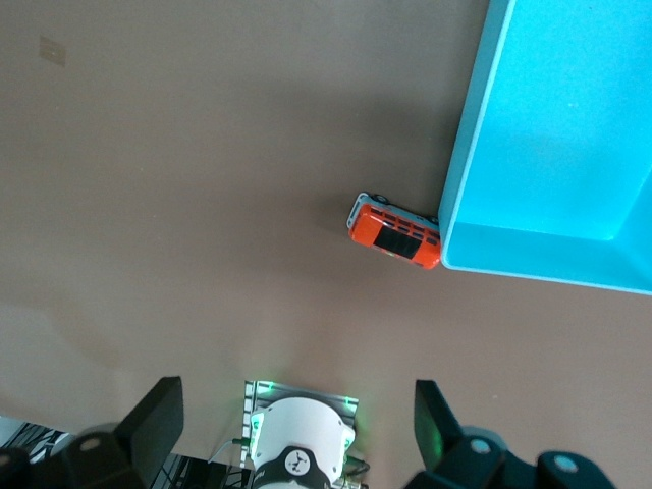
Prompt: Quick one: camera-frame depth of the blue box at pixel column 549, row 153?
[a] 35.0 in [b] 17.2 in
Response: [b] 17.2 in

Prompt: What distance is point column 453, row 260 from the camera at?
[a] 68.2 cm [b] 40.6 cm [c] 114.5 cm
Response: [b] 40.6 cm

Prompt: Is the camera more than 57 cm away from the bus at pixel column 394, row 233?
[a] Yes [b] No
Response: [b] No

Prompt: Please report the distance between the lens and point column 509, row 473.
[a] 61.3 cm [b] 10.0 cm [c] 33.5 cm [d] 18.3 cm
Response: [b] 10.0 cm

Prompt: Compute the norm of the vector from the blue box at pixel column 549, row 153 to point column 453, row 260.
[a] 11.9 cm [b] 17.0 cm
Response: [b] 17.0 cm

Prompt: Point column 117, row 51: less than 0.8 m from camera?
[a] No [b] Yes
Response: [b] Yes

